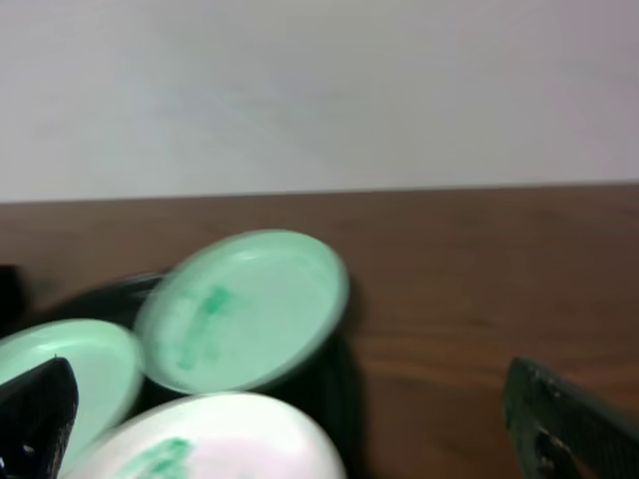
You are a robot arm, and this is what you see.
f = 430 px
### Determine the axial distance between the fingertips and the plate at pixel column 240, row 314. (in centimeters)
24.5

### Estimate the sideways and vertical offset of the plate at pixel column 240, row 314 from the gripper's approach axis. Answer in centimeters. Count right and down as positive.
(-3.9, 14.7)

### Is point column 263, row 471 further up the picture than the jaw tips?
no

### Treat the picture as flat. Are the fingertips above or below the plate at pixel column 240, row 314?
below

